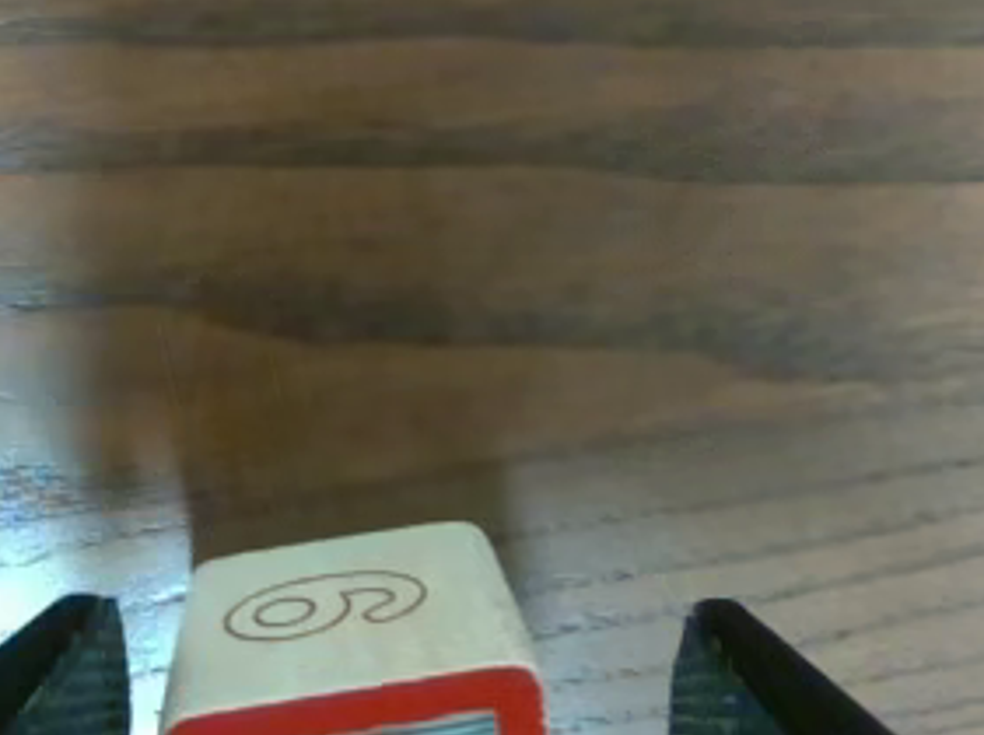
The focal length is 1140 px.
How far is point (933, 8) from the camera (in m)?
0.11
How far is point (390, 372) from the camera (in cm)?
11.3
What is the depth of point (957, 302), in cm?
11.7
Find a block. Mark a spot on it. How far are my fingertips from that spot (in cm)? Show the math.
Where the fingertips would meet: pixel (379, 655), depth: about 9.5 cm
Block: pixel (355, 701), depth: about 8.3 cm
Forward = object depth - fingertip depth = 8.3 - 9.5 = -1.2 cm
Right of the fingertips: about -0.2 cm
Down from the fingertips: about -0.1 cm
Straight-line distance = sqrt(forward^2 + right^2 + down^2) = sqrt((-1.2)^2 + (-0.2)^2 + (-0.1)^2) = 1.2 cm
